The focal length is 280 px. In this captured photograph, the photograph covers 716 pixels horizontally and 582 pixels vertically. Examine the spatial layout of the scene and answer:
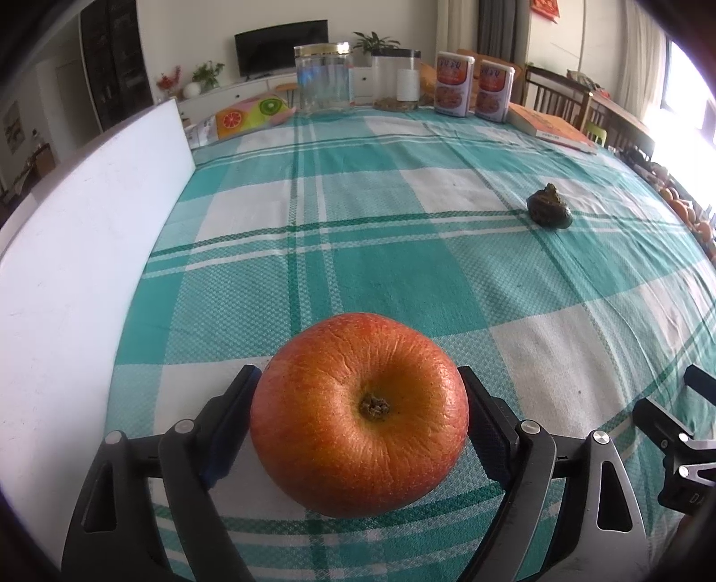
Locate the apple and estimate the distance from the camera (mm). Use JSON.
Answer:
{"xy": [359, 414], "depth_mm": 76}

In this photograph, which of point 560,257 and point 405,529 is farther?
point 560,257

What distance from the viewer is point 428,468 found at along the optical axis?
6.5 centimetres

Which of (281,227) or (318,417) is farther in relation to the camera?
(281,227)

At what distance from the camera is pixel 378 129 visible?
316 mm

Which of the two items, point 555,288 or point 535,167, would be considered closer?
point 555,288

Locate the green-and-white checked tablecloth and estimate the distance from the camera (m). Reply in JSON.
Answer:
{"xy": [385, 268], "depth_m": 0.160}

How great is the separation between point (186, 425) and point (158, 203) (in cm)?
21.6

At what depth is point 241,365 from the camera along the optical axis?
0.402ft

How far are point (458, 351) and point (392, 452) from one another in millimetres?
73

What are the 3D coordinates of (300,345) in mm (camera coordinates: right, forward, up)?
(-17, 85, -15)

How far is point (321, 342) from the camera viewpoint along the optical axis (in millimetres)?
84

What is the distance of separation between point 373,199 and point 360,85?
0.357 meters

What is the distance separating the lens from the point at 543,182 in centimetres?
24.1

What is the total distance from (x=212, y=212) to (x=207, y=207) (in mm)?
13

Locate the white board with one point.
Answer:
[76, 268]

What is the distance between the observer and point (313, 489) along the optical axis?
0.061 metres

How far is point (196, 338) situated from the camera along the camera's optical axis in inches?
5.22

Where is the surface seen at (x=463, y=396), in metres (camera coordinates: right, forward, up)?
(0.036, 0.083, -0.033)

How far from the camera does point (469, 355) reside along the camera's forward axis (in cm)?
12.5
